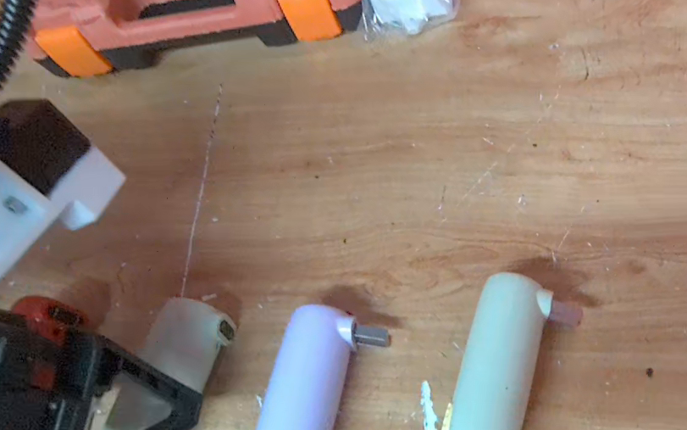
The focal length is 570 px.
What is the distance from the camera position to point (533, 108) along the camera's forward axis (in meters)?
0.369

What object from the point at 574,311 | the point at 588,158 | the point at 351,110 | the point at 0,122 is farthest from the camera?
the point at 351,110

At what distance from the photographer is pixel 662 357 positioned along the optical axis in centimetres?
26.4

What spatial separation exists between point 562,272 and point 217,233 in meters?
0.229

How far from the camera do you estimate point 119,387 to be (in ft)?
0.964

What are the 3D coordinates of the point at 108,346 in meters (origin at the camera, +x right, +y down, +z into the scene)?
(-0.091, 0.051, 0.272)

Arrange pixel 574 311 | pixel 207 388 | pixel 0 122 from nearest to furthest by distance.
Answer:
pixel 0 122
pixel 574 311
pixel 207 388

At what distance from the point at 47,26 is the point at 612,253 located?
43.8 cm

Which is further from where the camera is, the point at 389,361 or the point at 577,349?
the point at 389,361

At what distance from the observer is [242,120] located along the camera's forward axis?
46.0 centimetres

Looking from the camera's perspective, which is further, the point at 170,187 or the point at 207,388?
the point at 170,187

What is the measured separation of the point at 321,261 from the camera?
14.79 inches

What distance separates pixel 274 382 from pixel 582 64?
0.272 metres

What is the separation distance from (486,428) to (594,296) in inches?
3.82

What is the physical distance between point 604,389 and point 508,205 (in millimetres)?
120

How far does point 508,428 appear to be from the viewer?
9.97 inches

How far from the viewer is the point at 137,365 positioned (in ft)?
0.932

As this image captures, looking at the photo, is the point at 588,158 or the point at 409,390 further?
the point at 588,158

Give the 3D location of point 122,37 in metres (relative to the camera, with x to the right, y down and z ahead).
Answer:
(-0.153, -0.123, 0.490)

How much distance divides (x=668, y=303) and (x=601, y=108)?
13.4 cm

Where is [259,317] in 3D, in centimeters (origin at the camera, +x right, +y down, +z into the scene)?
(-4.5, 5.8, 37.3)

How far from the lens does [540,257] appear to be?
0.317 meters

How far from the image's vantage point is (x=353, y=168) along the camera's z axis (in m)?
0.401
